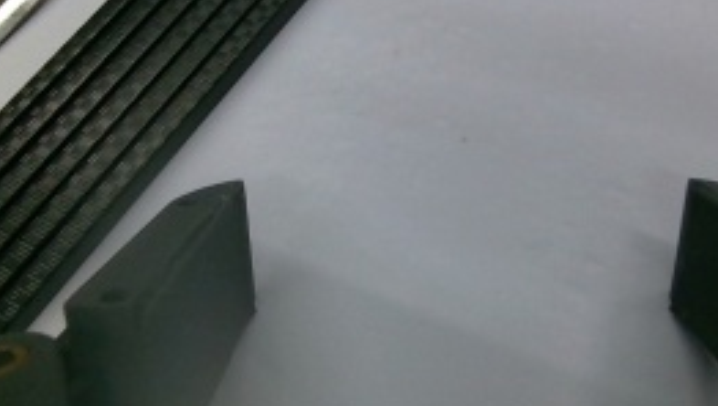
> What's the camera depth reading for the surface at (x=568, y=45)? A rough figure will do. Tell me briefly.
Approximately 126 mm.
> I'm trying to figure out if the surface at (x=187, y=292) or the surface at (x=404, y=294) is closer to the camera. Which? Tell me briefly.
The surface at (x=187, y=292), I think.
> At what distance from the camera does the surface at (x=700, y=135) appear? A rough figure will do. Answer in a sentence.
It's 114 mm away.
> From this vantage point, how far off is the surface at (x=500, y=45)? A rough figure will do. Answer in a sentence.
It's roughly 128 mm from the lens.
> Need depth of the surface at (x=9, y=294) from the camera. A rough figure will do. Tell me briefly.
Close to 110 mm.
